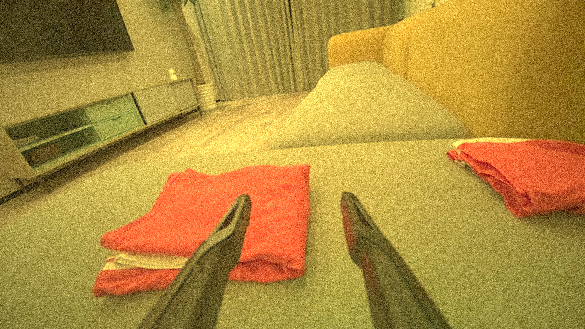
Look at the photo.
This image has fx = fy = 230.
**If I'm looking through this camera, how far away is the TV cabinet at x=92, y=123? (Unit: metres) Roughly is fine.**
1.7

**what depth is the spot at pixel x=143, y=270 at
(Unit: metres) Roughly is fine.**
0.2

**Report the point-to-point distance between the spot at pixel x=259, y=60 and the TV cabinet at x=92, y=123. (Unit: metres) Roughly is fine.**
2.5

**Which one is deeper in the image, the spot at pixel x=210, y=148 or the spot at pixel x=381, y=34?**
spot at pixel x=381, y=34

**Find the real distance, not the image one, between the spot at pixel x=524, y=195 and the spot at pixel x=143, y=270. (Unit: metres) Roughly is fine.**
0.4

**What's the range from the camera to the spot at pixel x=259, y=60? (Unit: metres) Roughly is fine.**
3.5

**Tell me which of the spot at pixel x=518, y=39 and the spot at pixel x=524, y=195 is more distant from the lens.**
spot at pixel x=518, y=39

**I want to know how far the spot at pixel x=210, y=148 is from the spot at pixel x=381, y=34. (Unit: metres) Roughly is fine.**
2.0

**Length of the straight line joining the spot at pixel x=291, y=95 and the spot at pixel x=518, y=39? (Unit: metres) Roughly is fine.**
3.1

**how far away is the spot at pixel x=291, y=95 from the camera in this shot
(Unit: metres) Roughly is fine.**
3.3

